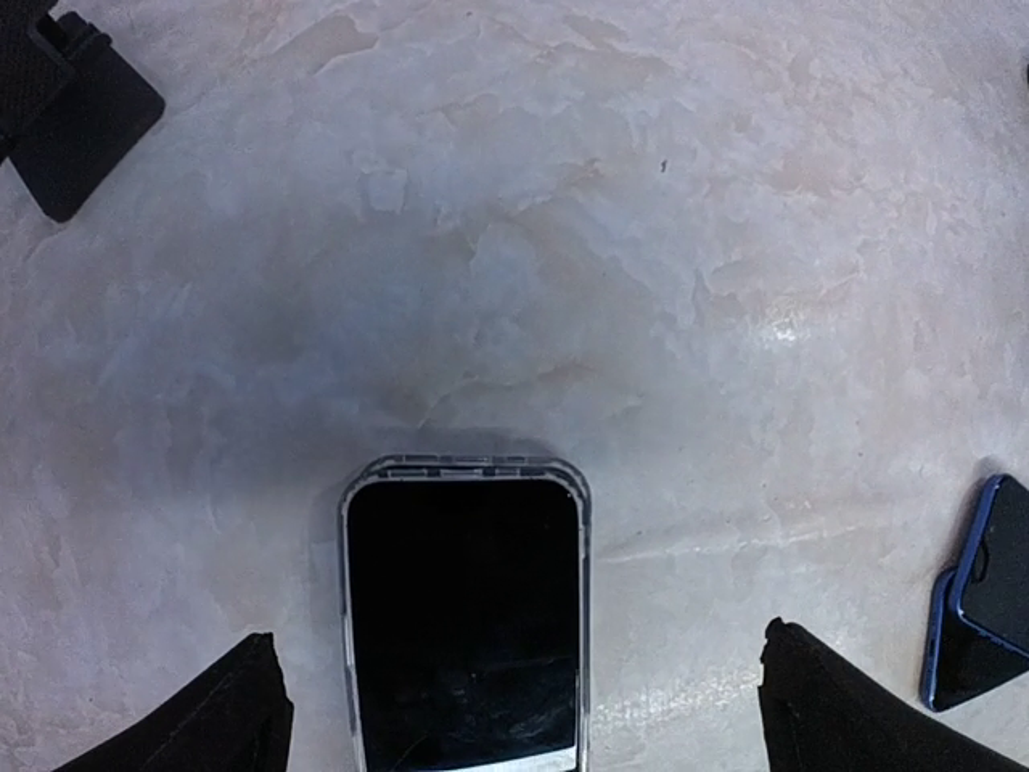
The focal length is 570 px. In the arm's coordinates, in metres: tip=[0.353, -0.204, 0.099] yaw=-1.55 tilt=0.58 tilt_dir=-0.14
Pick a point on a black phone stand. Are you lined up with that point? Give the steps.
Black phone stand: pixel (76, 105)
Going straight down, the gripper lands at: (498, 584)
Gap right in the picture ≈ -0.168 m
Gap up in the picture ≈ 0.174 m
Picture right, in the arm's axes = (cos(yaw), sin(yaw)) = (cos(-1.55), sin(-1.55)) = (0.021, -1.000)
Picture up, in the arm's axes = (-sin(yaw), cos(yaw)) = (1.000, 0.021)
Move = gap right × picture right + gap up × picture up = -0.168 × (0.021, -1.000) + 0.174 × (1.000, 0.021) = (0.170, 0.172) m
Goal = tip + move = (0.353, -0.204) + (0.170, 0.172) = (0.523, -0.032) m
Length of the move = √(0.170² + 0.172²) = 0.242 m
Lined up (within 0.02 m)? 0.242 ≥ 0.02, so no
